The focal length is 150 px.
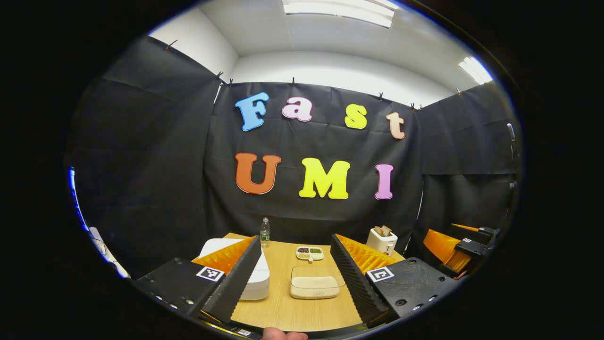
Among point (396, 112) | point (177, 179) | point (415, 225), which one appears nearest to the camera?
point (177, 179)

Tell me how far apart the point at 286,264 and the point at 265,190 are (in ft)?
1.73

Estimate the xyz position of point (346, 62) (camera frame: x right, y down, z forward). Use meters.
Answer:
(0.468, -1.274, 1.113)

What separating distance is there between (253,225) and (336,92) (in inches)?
49.93

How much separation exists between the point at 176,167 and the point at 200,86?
0.67 meters

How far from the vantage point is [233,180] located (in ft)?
3.02

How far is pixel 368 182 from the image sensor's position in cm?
96.4

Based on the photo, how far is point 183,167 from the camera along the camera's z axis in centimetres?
72.0

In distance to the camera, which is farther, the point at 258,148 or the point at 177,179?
the point at 258,148

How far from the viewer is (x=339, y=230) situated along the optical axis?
930 mm

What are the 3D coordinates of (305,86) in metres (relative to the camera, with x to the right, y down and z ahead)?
(0.037, -0.760, 1.021)

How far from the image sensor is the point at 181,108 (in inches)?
25.05

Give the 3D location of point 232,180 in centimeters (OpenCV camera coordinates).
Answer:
(-45.1, 7.2, 91.7)

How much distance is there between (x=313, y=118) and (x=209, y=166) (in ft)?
2.67

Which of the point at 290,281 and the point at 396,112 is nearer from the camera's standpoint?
the point at 290,281

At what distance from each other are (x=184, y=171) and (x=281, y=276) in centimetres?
84.7

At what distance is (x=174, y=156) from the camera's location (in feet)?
2.14

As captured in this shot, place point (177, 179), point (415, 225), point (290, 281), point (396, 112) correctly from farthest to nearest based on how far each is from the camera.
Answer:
point (396, 112) → point (415, 225) → point (177, 179) → point (290, 281)

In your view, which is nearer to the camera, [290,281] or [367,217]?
[290,281]

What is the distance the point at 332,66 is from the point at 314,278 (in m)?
1.79

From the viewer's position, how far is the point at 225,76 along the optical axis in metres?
0.94

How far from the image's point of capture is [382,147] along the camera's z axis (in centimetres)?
97.2

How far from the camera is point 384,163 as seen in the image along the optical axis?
3.161 ft
